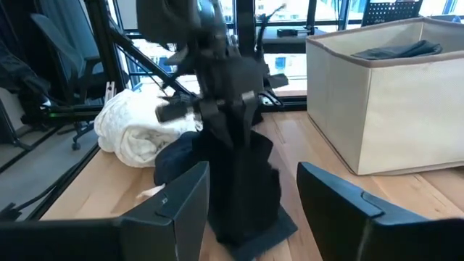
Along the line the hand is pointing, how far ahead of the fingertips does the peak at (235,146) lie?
Approx. 19.1 centimeters
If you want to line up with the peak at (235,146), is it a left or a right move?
Left
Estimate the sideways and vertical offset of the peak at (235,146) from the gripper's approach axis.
1.5 centimeters left, 7.4 centimeters down
